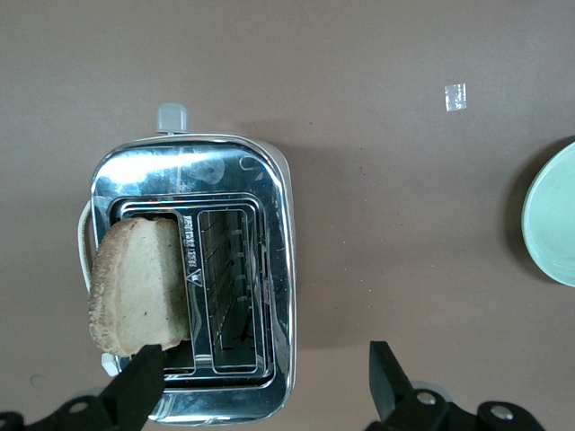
Am I supposed to move up or down in my camera frame to point at the toaster located at (274, 269)? Reply in plain English.
Move the hand up.
